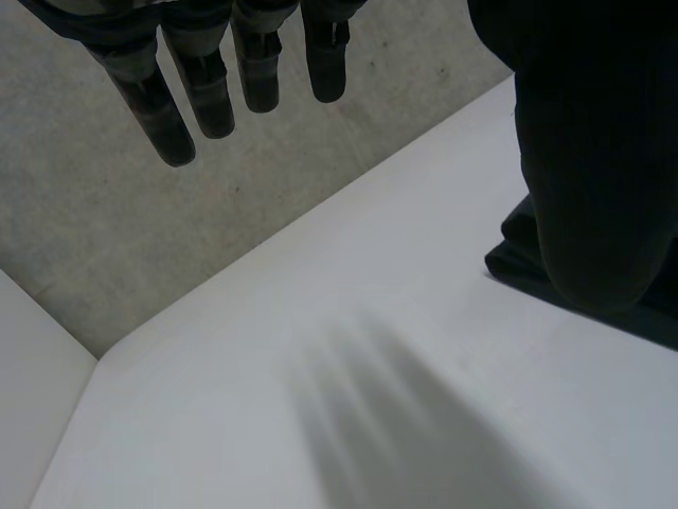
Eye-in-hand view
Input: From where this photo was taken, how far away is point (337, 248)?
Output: 523 mm
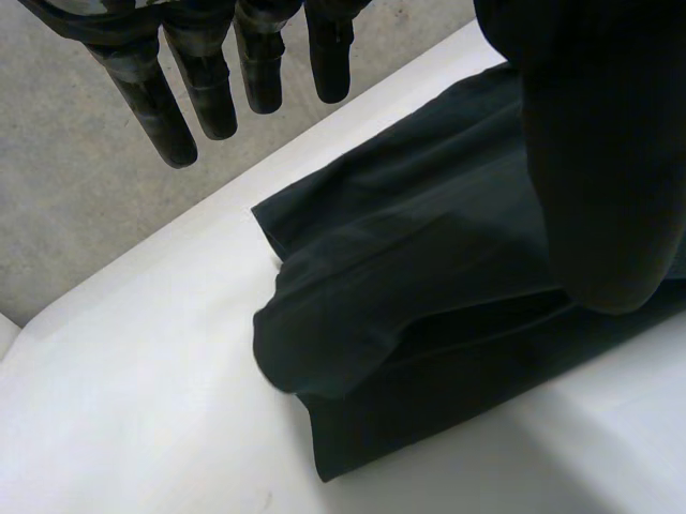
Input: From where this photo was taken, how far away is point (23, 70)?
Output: 539 mm
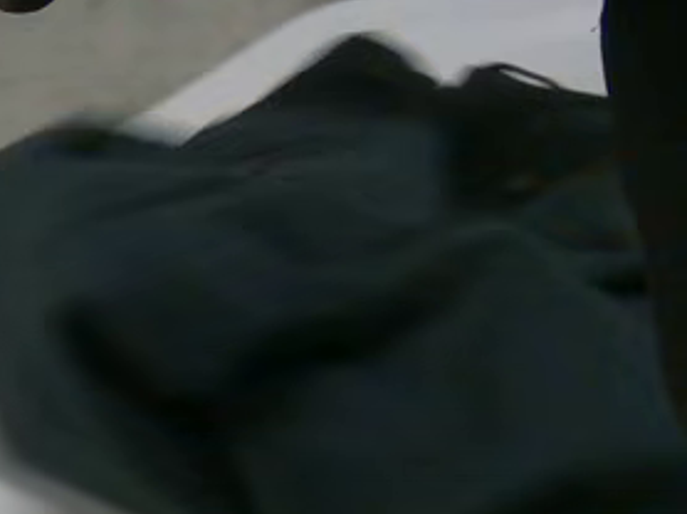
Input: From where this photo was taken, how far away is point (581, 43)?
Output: 678 mm
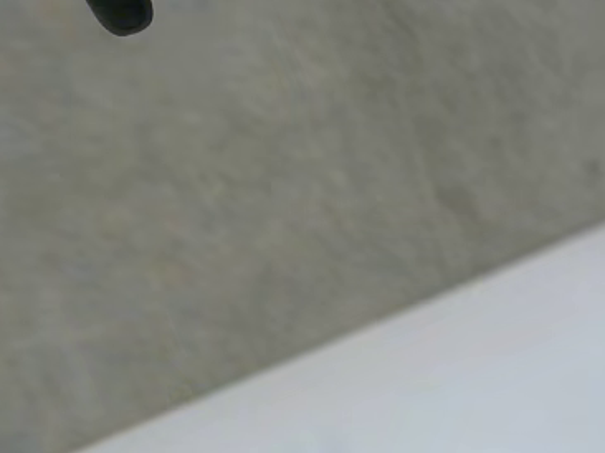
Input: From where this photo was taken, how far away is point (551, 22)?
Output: 721 mm
